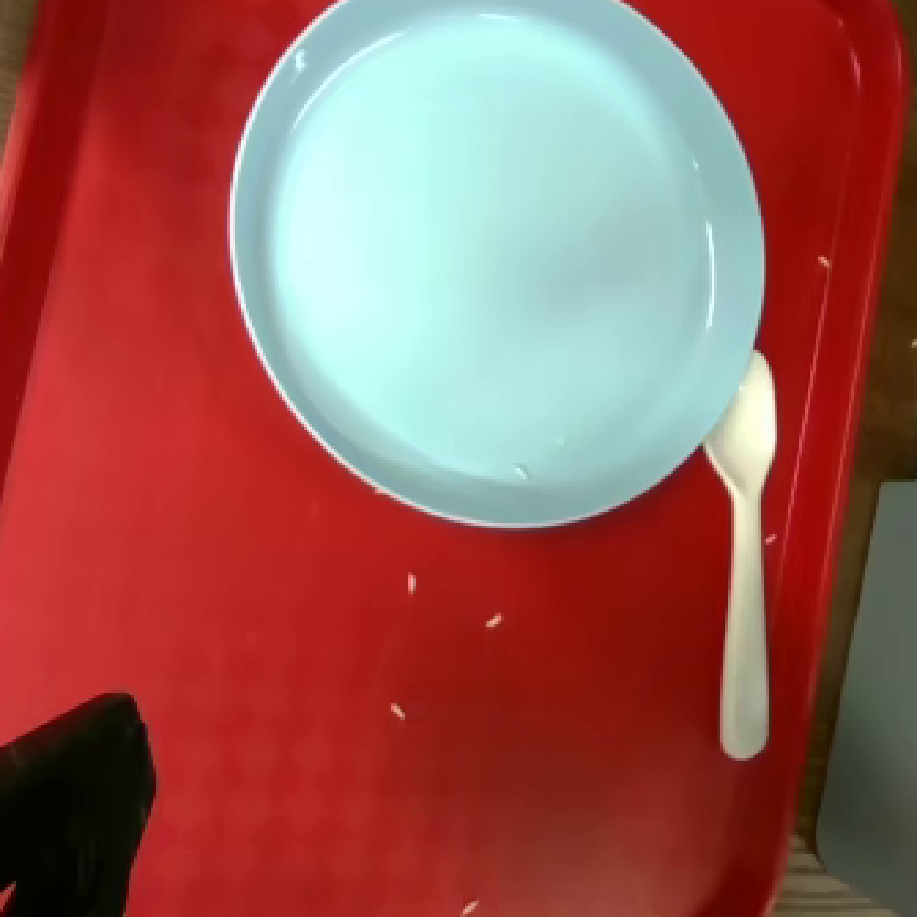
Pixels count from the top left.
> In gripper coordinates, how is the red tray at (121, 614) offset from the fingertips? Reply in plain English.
Move the gripper 0.138 metres left, 0.095 metres down and 0.141 metres forward.
